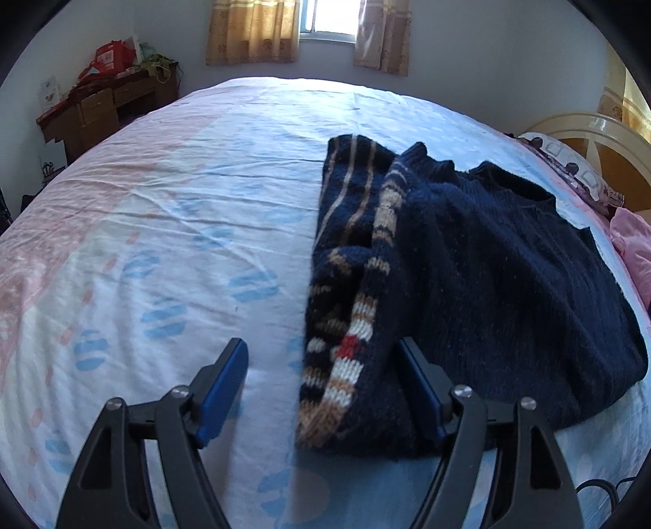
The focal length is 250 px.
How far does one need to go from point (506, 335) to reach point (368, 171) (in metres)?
0.171

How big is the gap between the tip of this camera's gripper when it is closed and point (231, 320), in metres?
0.049

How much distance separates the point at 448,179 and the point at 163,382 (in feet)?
0.943

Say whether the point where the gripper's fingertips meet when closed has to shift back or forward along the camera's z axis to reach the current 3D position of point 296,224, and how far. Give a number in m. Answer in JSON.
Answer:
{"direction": "forward", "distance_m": 0.056}

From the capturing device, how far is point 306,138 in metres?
0.307

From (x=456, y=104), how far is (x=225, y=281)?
2279 millimetres

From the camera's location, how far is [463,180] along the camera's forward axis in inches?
8.83

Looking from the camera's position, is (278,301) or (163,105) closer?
(278,301)

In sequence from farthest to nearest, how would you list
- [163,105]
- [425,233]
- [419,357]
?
[163,105] > [425,233] > [419,357]

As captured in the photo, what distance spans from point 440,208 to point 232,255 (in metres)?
0.149

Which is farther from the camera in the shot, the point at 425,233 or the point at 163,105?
the point at 163,105

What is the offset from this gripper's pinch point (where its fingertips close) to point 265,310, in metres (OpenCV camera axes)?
(-0.028, -0.017, 0.007)

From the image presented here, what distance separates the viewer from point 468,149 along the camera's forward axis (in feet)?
1.324

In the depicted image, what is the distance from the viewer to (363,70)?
1.374 meters

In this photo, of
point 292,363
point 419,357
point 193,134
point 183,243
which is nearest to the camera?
point 419,357

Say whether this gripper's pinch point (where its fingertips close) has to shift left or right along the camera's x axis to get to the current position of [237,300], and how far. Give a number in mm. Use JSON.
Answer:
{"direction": "left", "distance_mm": 46}

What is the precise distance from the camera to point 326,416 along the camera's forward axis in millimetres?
85

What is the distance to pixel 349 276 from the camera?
12.6 cm

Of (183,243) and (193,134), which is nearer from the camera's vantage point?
(183,243)

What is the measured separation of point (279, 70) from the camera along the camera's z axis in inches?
55.42

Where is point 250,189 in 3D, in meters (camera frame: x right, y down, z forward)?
(-0.061, -0.082, 0.214)

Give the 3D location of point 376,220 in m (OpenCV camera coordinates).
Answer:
(0.036, -0.035, 0.145)

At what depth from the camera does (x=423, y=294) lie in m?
0.125

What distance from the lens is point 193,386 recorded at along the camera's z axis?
0.075 metres

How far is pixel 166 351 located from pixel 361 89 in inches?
40.60

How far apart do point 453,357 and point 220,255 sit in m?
0.154

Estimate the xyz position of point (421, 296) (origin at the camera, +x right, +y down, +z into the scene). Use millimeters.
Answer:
(55, 9, 124)
